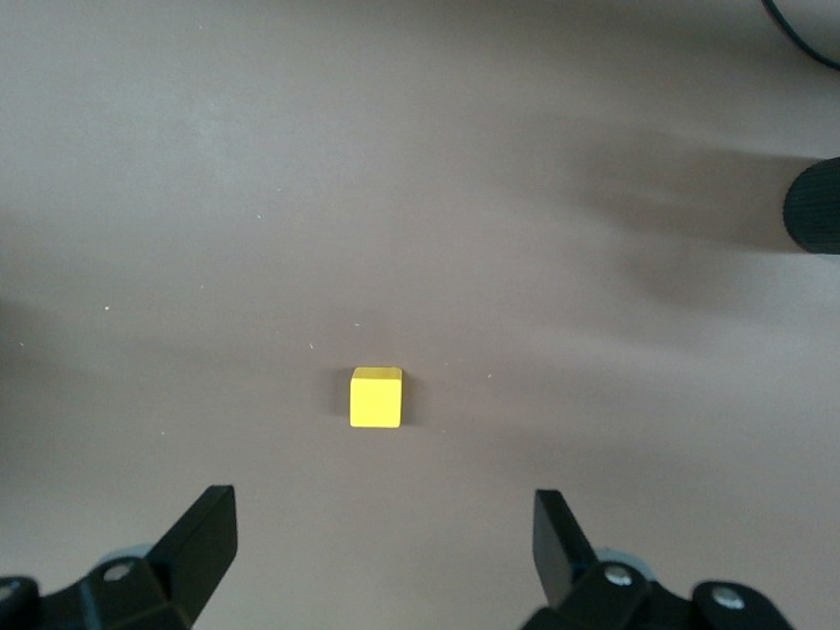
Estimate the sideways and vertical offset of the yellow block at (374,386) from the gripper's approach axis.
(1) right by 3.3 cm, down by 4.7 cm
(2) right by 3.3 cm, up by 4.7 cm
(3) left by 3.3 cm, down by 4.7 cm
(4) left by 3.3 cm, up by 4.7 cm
3
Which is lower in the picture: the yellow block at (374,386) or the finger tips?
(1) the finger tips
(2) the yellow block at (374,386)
1
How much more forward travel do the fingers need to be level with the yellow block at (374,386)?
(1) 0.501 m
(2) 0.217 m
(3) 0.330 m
3
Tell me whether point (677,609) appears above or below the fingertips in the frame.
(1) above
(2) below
2
